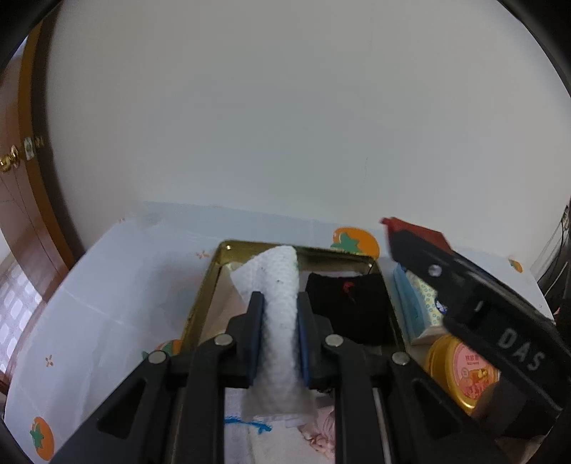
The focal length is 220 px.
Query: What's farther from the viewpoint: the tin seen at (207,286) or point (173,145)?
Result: point (173,145)
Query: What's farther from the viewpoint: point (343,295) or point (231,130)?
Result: point (231,130)
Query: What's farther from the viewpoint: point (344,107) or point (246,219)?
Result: point (246,219)
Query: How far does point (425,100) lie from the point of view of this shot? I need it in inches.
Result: around 9.1 inches
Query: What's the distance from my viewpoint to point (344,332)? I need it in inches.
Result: around 8.1 inches
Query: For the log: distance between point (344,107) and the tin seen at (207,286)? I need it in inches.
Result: around 12.2 inches
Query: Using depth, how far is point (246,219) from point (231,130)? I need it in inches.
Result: around 6.3 inches
